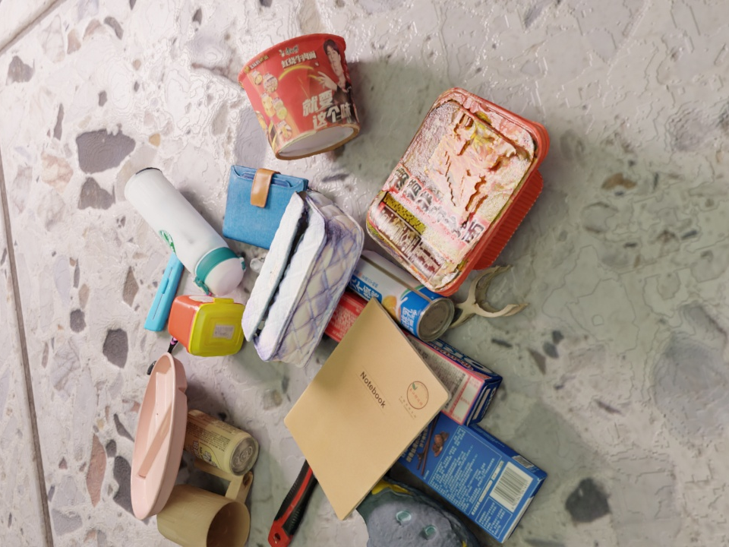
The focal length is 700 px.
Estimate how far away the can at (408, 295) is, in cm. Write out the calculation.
Edge pixels: (355, 268), (448, 327)
Real size parallel to the image plane ~ 12.4 cm
Apparent size = sqrt((448 - 355)**2 + (327 - 268)**2) = 110 px
Depth = focal length * real size / apparent size = 700 * 12.4 / 110 = 78.9 cm
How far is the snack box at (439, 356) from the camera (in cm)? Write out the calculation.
Edge pixels: (334, 312), (489, 405)
Real size parallel to the image plane ~ 20.3 cm
Apparent size = sqrt((489 - 334)**2 + (405 - 312)**2) = 181 px
Depth = focal length * real size / apparent size = 700 * 20.3 / 181 = 78.5 cm
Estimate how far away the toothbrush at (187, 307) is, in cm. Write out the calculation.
Edge pixels: (194, 295), (150, 374)
Real size parallel to the image plane ~ 13.5 cm
Apparent size = sqrt((194 - 150)**2 + (374 - 295)**2) = 90 px
Depth = focal length * real size / apparent size = 700 * 13.5 / 90 = 105.0 cm
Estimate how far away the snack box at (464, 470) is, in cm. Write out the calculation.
Edge pixels: (424, 429), (526, 510)
Real size parallel to the image plane ~ 14.1 cm
Apparent size = sqrt((526 - 424)**2 + (510 - 429)**2) = 130 px
Depth = focal length * real size / apparent size = 700 * 14.1 / 130 = 75.9 cm
